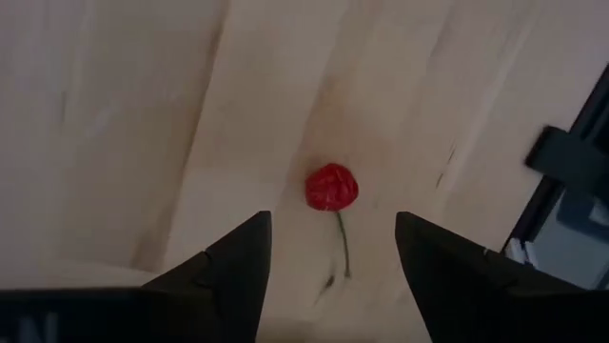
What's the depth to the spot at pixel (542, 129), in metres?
Close to 0.178 m.
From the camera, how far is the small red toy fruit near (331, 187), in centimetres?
The camera is 14.9 cm from the small red toy fruit near (331, 187).
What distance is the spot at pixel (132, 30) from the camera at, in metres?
It's 0.117 m away.
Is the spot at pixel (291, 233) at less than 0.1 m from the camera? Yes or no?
no
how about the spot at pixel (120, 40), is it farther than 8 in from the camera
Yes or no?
no
